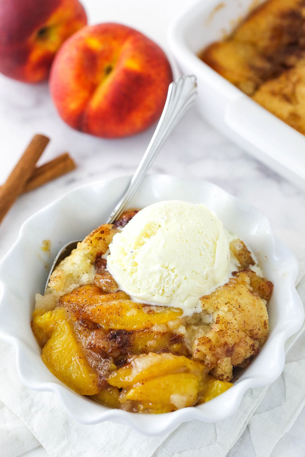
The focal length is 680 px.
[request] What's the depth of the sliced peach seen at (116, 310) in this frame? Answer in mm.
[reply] 311 mm.
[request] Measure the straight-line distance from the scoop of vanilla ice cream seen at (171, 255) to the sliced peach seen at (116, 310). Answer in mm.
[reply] The distance is about 36 mm.
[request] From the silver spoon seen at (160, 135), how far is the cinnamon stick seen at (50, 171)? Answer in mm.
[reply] Best guess: 86 mm.
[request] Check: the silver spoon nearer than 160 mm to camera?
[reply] No
